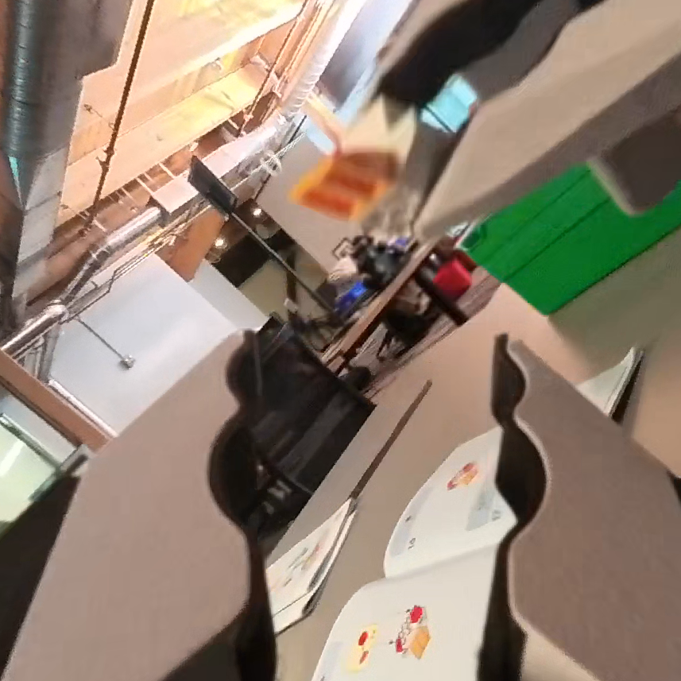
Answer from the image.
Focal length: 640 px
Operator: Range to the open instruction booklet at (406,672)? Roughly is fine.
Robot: Roughly 28 cm from the viewpoint.
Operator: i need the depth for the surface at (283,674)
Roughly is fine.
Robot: The depth is 42 cm.
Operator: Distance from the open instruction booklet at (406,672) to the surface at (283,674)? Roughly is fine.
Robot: approx 18 cm
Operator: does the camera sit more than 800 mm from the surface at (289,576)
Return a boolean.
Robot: false
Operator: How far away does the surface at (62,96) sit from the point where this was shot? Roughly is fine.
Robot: Looks like 359 cm.
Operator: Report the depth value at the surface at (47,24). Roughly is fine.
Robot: Its depth is about 313 cm.
